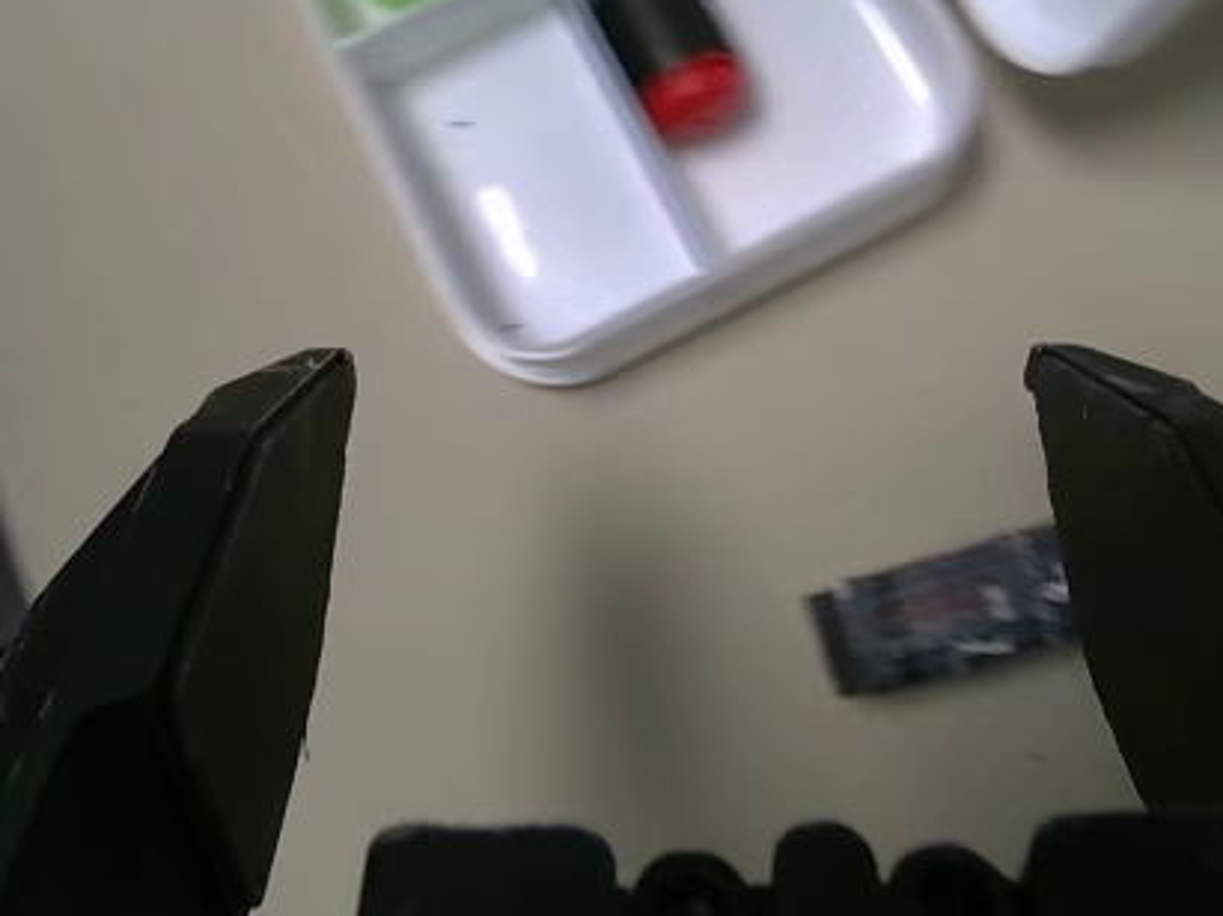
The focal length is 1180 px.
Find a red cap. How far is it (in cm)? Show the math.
Pixel: (694, 93)
Edges: (651, 117), (738, 78)
Apparent span = √((738 - 651)² + (117 - 78)²) = 95 px
True span ≈ 1.4 cm
Distance from the camera = focal length × true span / apparent span = 1180 × 1.4 / 95 = 17.4 cm
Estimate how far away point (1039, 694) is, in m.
0.171
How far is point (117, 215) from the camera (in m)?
0.206
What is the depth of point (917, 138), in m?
0.188
